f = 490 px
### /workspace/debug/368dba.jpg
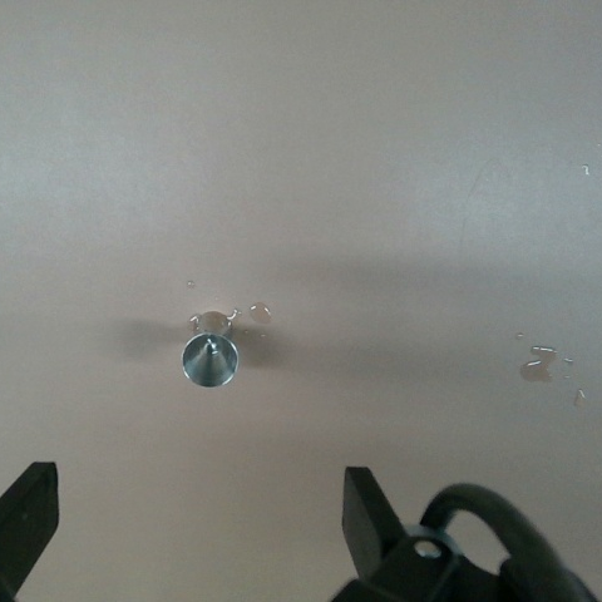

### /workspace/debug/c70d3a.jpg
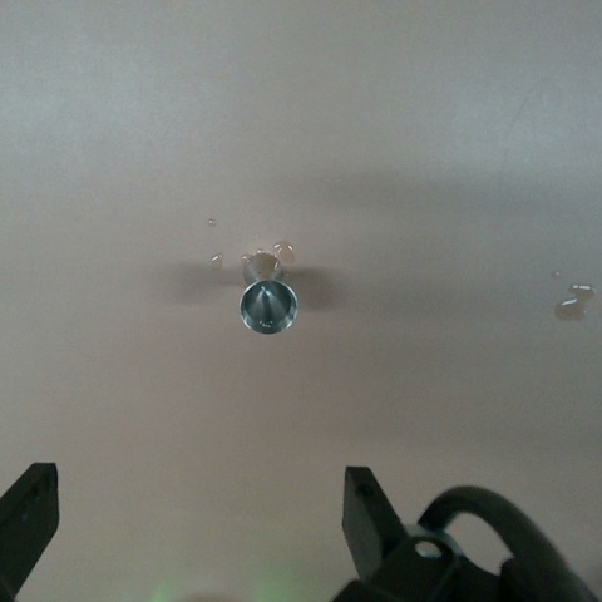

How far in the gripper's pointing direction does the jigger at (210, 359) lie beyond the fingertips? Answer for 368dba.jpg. 259 millimetres
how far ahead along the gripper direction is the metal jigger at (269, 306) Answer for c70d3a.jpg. 253 millimetres
